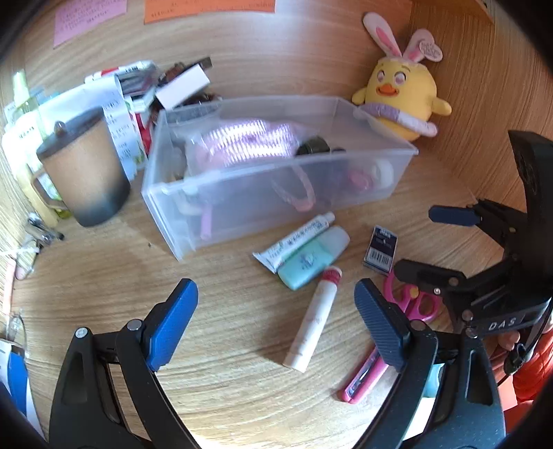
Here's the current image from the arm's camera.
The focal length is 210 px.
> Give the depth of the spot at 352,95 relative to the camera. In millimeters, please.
383 mm
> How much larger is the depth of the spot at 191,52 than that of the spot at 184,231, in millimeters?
82 mm
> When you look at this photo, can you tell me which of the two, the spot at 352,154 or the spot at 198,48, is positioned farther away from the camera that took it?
the spot at 198,48
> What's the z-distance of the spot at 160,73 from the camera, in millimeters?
238 mm
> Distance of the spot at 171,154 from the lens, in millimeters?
229 mm
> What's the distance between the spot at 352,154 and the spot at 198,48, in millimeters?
297 mm
